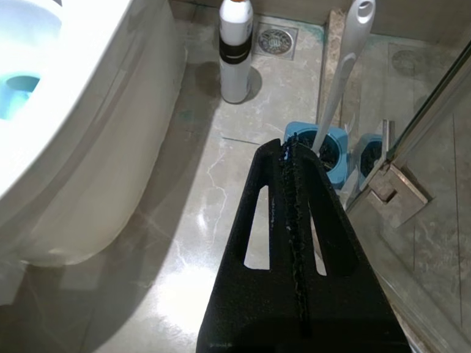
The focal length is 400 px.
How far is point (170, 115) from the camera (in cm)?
82.7
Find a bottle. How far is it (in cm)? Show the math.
Location: (237, 7)
Edges: (219, 39), (252, 40)
Span in the image = √((252 − 219)² + (40 − 39)²) = 33 px
Physical span ≈ 5.8 cm
Depth = focal length × physical span / span in the image = 400 × 5.8 / 33 = 70.3 cm
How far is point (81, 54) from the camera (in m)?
0.382
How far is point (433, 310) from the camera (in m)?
0.587
